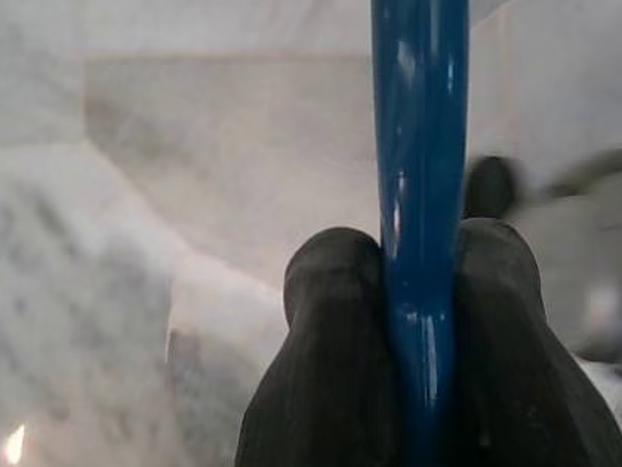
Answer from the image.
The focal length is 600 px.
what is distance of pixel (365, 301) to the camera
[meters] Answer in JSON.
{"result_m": 0.07}
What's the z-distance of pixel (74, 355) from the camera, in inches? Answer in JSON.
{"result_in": 28}
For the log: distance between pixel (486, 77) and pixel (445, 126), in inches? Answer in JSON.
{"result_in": 22}
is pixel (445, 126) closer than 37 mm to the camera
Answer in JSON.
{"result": false}
